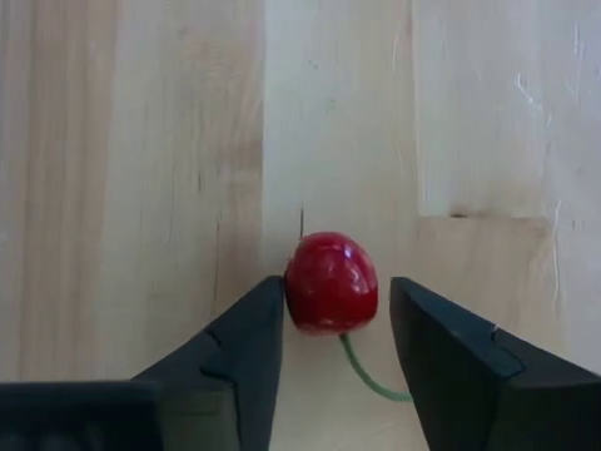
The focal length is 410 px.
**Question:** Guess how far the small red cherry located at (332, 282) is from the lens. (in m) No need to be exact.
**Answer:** The camera is 0.10 m from the small red cherry located at (332, 282).

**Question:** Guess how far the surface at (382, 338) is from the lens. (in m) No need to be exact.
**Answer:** The camera is 0.11 m from the surface at (382, 338).

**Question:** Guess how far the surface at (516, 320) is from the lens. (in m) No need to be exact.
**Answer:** The camera is 0.12 m from the surface at (516, 320).

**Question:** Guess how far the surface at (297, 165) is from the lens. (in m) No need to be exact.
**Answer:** The camera is 0.12 m from the surface at (297, 165).

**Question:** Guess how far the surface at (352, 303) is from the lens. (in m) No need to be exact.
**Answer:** The camera is 0.10 m from the surface at (352, 303).

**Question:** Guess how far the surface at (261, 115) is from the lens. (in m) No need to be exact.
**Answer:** The camera is 0.12 m from the surface at (261, 115).

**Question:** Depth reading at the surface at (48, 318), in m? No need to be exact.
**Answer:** Close to 0.11 m.

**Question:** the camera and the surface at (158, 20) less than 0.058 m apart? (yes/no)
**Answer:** No

